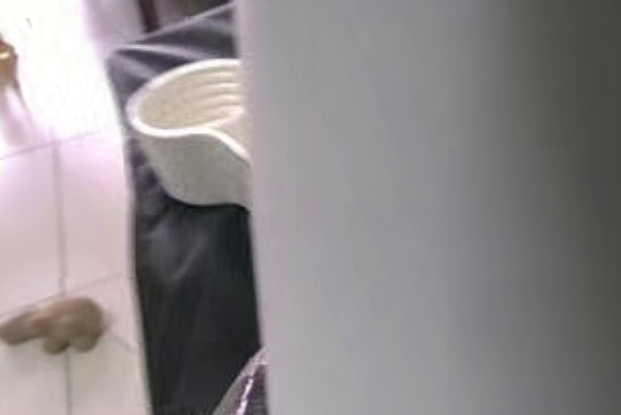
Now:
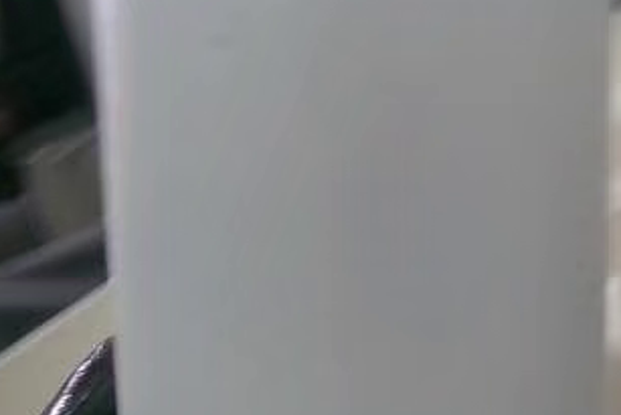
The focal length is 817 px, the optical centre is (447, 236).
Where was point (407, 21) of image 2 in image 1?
out of view
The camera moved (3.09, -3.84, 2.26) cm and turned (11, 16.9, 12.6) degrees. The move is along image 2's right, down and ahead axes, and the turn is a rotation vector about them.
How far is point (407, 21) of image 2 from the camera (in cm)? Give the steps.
Same point in image 1: out of view, so can't triangulate
Depth by eye ≈ 5.9 cm
